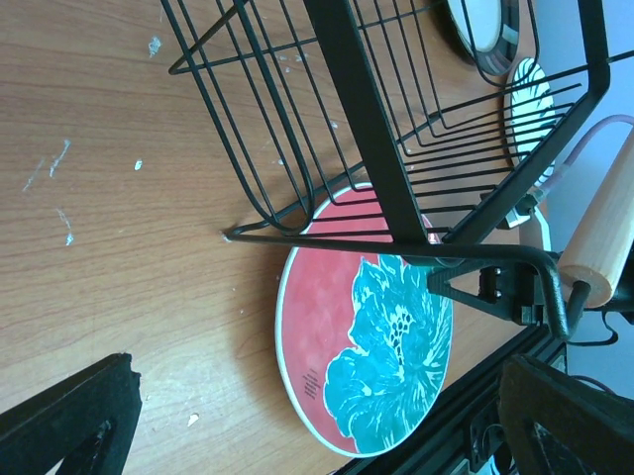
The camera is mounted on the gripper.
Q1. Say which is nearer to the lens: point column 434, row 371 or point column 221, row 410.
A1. point column 221, row 410

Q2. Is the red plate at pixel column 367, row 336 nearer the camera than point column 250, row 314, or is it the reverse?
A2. point column 250, row 314

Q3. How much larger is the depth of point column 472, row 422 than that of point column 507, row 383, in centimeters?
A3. ~37.1 centimeters

